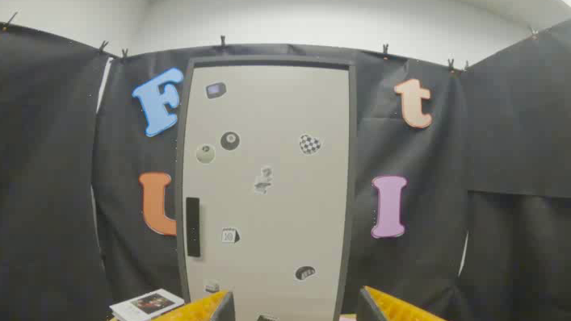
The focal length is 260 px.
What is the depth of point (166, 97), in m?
1.05
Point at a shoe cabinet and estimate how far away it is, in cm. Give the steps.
Position in the image: (268, 206)
Endpoints: (175, 197), (351, 208)
Size in pixels = √((351 - 175)² + (208 - 197)²) = 176 px
Physical size ≈ 38.6 cm
Distance from the camera = focal length · physical size / size in pixels = 260 · 38.6 / 176 = 57.0 cm
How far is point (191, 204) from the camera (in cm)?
54.7
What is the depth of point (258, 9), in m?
1.06
